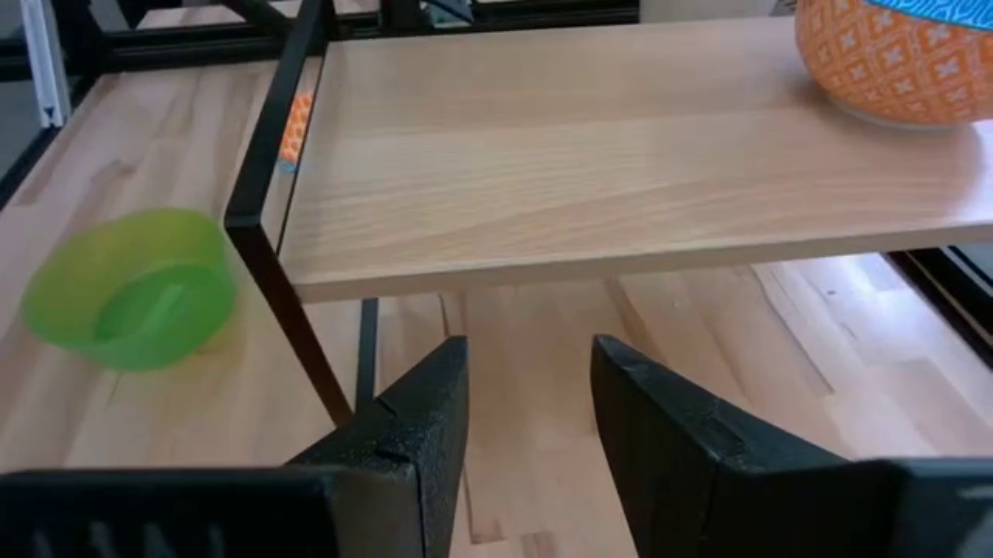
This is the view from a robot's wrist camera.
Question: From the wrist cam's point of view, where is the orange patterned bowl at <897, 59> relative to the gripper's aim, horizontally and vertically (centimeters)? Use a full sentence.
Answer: Lining the jaws up with the orange patterned bowl at <897, 59> requires a translation of 15.5cm to the right and 6.9cm up.

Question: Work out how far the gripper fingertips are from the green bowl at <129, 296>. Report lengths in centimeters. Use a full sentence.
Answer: From the end effector fingertips to the green bowl at <129, 296> it is 37.6cm.

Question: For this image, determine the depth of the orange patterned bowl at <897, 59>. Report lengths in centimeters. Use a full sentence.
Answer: The camera is separated from the orange patterned bowl at <897, 59> by 20.5cm.

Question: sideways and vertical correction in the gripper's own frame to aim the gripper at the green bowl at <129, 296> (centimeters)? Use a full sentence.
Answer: In the gripper's own frame, pointing the fingers straight at the green bowl at <129, 296> calls for a shift of 27.6cm to the left and 8.3cm down.

